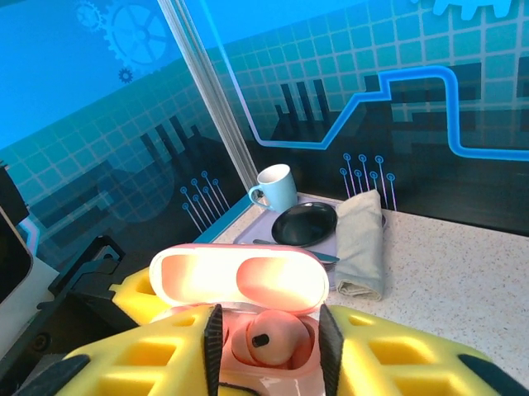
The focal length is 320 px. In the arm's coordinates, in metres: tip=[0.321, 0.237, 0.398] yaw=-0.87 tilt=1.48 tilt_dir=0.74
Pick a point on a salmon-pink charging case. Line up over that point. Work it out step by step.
Salmon-pink charging case: at (269, 276)
Spot straight below the gripper: (275, 331)
Error right in the image ≈ 0.001 m
Error up in the image ≈ 0.014 m
Image right, in the arm's axes = (cos(yaw), sin(yaw)) = (cos(-0.87), sin(-0.87)) = (0.645, -0.764)
Image up, in the arm's axes = (-sin(yaw), cos(yaw)) = (0.764, 0.645)
Move = error right × image right + error up × image up = 0.001 × (0.645, -0.764) + 0.014 × (0.764, 0.645) = (0.011, 0.008) m
Goal = tip + move = (0.321, 0.237) + (0.011, 0.008) = (0.332, 0.245) m
Distance to move = √(0.011² + 0.008²) = 0.014 m
Lined up before the move (within 0.02 m)? 0.014 < 0.02, so yes
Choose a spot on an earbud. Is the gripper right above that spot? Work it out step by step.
Earbud: at (274, 340)
Spot straight below the gripper: (275, 331)
Error right in the image ≈ -0.001 m
Error up in the image ≈ -0.002 m
Image right, in the arm's axes = (cos(yaw), sin(yaw)) = (cos(-0.87), sin(-0.87)) = (0.645, -0.764)
Image up, in the arm's axes = (-sin(yaw), cos(yaw)) = (0.764, 0.645)
Move = error right × image right + error up × image up = -0.001 × (0.645, -0.764) + (-0.002) × (0.764, 0.645) = (-0.002, -0.001) m
Goal = tip + move = (0.321, 0.237) + (-0.002, -0.001) = (0.319, 0.236) m
Distance to move = √((-0.002)² + (-0.001)²) = 0.002 m
Lined up (within 0.02 m)? 0.002 < 0.02, so yes
